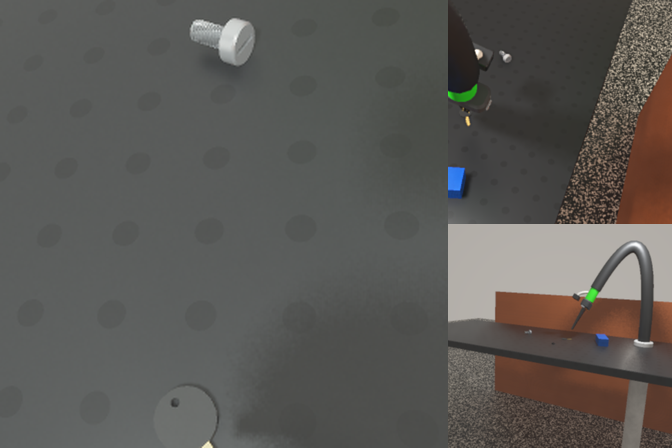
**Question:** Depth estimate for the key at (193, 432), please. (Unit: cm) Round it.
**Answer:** Approximately 18 cm.

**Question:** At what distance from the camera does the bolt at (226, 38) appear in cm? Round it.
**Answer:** Roughly 27 cm from the viewpoint.

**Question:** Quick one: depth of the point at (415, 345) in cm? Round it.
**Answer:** The point at (415, 345) sits about 19 cm away.

